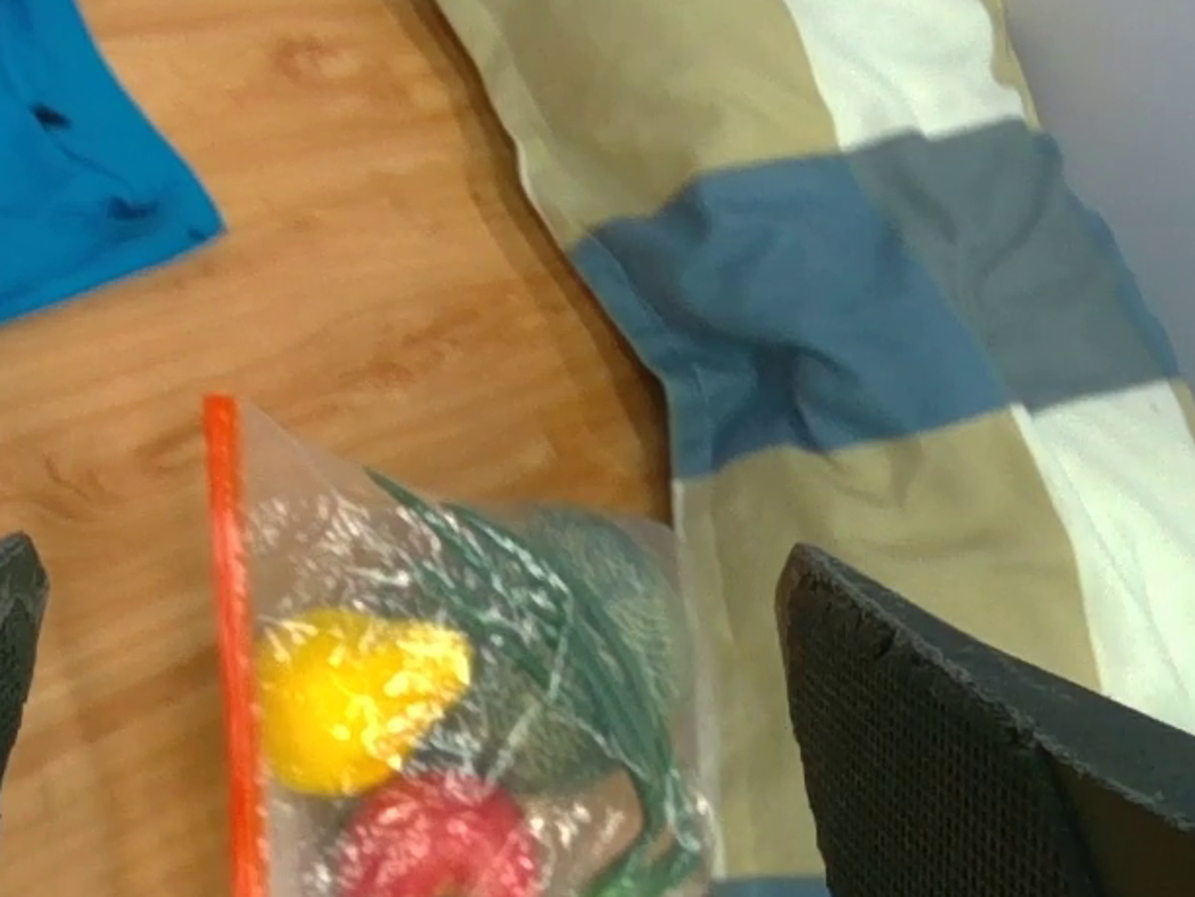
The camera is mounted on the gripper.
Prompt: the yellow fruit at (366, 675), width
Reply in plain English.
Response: The span of the yellow fruit at (366, 675) from edge to edge is 7.2 cm.

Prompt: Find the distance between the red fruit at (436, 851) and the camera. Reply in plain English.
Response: From where the picture was taken, the red fruit at (436, 851) is about 46.1 cm away.

